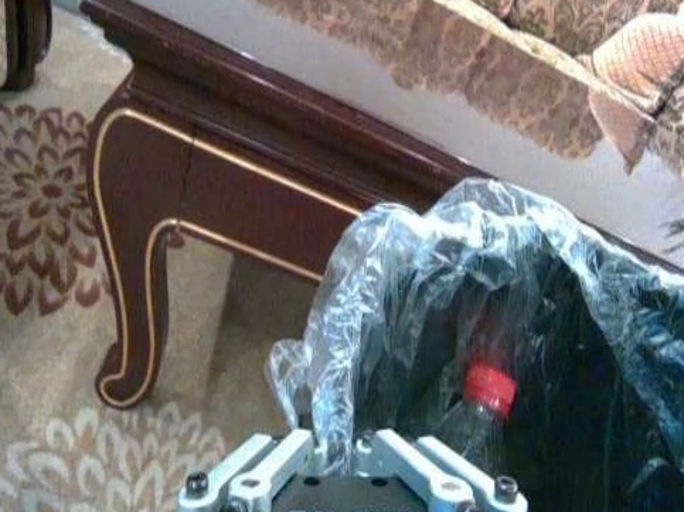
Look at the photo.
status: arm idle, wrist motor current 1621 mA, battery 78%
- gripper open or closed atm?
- Looks open.
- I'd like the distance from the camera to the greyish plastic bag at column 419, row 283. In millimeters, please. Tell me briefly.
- 221mm.
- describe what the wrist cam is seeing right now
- The camera looks down at a bin lined with a clear plastic bag, next to a dark wooden table with gold trim. There's a patterned carpet below on the left and brown patterned upholstery reflected in or seen past the tabletop. The gripper's pale fingers are at the bottom edge.
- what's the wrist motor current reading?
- 1621 mA
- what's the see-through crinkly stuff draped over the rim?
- It's a clear plastic bag used as a liner.
